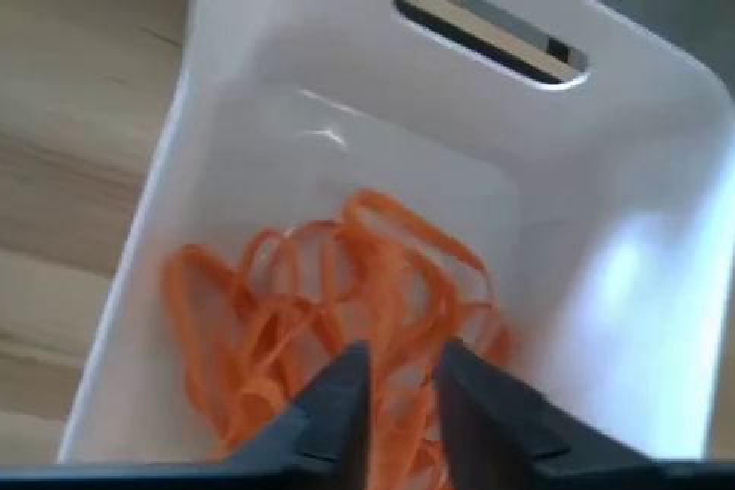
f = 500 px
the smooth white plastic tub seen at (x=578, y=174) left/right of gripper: right
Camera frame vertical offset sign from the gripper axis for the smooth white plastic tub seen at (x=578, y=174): up
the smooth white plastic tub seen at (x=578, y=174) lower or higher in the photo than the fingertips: higher
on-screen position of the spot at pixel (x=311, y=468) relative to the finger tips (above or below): below
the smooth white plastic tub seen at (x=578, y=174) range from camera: 16.5 centimeters
